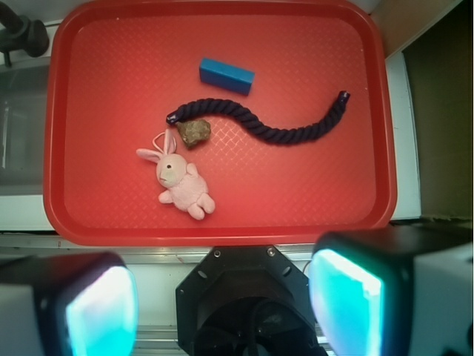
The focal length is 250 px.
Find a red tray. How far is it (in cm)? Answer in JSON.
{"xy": [221, 236], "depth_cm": 26.7}
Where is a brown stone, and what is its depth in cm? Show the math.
Location: (193, 133)
Edge pixels: (181, 136), (209, 123)
Size in pixels = sqrt((209 - 181)**2 + (136 - 123)**2) = 31 px
Physical size ~ 3.4 cm
Depth = focal length * physical size / size in pixels = 250 * 3.4 / 31 = 27.4 cm
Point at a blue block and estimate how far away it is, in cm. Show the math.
Location: (226, 76)
Edge pixels: (199, 68), (251, 84)
Size in pixels = sqrt((251 - 199)**2 + (84 - 68)**2) = 54 px
Physical size ~ 5.9 cm
Depth = focal length * physical size / size in pixels = 250 * 5.9 / 54 = 27.3 cm
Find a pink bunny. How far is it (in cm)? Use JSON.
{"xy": [180, 178], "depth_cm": 25.4}
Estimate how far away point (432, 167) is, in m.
0.28
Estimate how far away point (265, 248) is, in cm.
26.9
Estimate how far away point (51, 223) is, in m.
0.26
